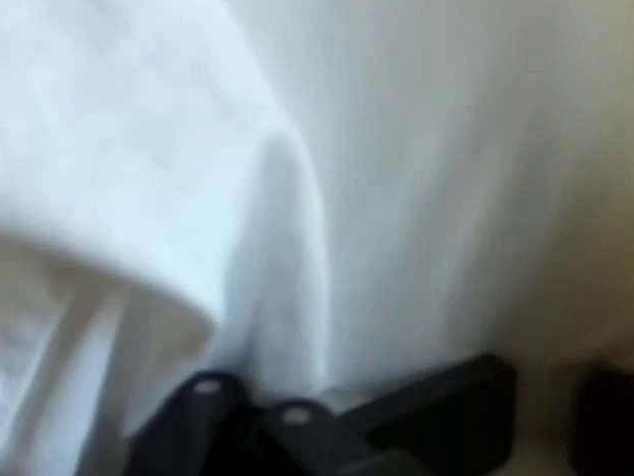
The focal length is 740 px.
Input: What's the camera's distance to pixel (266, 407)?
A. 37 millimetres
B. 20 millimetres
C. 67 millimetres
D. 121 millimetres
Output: D
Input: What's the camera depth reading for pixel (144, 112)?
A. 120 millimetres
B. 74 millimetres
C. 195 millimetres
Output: A
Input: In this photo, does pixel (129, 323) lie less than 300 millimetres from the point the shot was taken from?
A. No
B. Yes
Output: B
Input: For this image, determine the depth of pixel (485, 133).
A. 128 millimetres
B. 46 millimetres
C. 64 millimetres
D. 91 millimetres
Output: A
